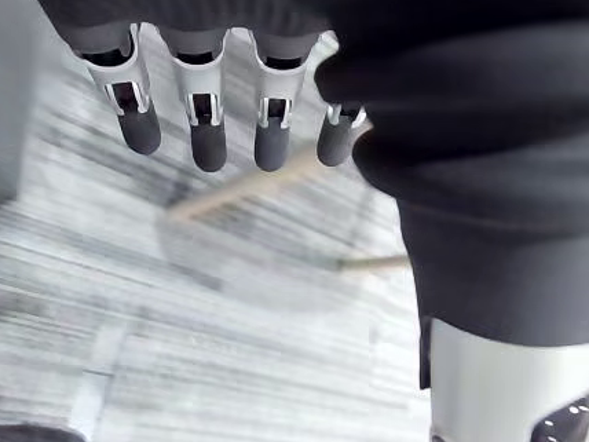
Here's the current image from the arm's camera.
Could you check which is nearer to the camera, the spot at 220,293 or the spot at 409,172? The spot at 409,172.
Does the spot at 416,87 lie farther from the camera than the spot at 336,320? Nope.
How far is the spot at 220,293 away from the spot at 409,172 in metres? About 0.589 m.
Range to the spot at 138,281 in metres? About 0.566 m.
